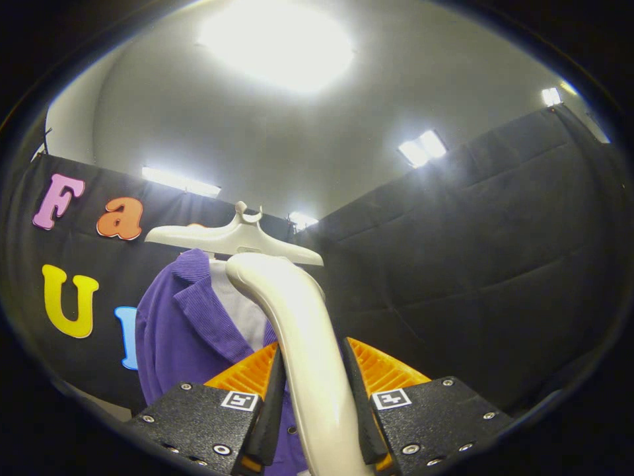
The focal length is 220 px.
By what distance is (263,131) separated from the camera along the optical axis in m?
1.84

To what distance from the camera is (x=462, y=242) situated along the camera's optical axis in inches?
22.83

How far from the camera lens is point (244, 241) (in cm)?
39.5

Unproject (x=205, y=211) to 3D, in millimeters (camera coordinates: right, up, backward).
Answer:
(-572, 163, -1000)

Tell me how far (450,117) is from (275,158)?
83.29 inches

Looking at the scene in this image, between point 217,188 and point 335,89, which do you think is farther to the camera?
point 217,188

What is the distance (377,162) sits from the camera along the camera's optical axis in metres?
2.50

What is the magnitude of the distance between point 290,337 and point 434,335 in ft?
2.13

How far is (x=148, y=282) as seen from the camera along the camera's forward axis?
0.63m

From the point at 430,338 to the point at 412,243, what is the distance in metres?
0.39

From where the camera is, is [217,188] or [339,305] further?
[217,188]

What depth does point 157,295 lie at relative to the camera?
0.23m

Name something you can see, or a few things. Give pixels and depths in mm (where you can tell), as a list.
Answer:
- white shirt (242, 310): 311 mm
- purple corduroy jacket (182, 331): 224 mm
- white hanger (233, 238)
- garment steamer (298, 324): 116 mm

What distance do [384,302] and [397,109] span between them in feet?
7.04

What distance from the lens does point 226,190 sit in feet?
8.25

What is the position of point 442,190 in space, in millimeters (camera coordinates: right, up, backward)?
(464, 208, -692)

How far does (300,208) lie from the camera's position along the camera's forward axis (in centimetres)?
315.9

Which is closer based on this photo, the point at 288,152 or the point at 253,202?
the point at 288,152
